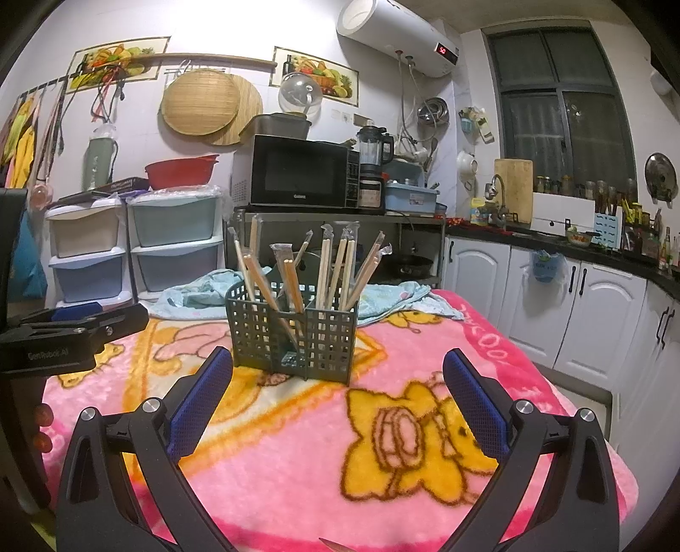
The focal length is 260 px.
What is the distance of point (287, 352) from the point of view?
345 millimetres

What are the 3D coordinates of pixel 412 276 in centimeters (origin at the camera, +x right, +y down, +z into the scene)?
(42.2, -1.4, 143.3)

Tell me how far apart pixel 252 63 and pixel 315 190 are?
0.861 m

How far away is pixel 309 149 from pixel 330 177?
142 mm

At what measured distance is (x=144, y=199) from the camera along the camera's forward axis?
629mm

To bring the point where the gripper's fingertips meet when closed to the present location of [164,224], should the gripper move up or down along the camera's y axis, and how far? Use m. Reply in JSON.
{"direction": "up", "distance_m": 0.213}

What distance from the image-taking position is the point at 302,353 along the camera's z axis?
1.087ft

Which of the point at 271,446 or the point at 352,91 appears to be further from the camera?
the point at 352,91

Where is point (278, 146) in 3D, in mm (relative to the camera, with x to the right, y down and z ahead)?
(-211, -470, 829)

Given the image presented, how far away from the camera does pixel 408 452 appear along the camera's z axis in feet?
0.703

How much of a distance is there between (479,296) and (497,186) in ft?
2.510

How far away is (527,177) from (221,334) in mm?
1989

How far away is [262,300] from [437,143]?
183.6 cm

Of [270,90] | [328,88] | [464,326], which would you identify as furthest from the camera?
[328,88]

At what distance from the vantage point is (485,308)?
131.7 cm

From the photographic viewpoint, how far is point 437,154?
168.7cm

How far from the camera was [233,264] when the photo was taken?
957 mm

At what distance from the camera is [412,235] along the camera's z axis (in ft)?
5.533

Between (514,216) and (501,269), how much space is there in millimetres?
616

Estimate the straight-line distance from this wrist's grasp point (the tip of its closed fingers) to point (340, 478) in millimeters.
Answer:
154

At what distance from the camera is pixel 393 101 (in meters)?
1.503

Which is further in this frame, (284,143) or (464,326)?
(284,143)

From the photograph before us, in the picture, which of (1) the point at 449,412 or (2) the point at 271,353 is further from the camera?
(2) the point at 271,353

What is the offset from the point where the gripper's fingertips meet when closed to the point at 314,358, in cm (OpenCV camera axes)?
(-3.1, 6.7, 20.1)

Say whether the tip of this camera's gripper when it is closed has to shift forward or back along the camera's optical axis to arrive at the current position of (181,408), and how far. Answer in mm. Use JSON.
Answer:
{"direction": "back", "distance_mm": 63}

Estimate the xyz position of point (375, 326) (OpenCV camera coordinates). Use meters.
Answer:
(0.076, 0.095, 0.513)

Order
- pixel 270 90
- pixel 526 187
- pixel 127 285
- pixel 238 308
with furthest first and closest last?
pixel 526 187 > pixel 270 90 > pixel 127 285 > pixel 238 308
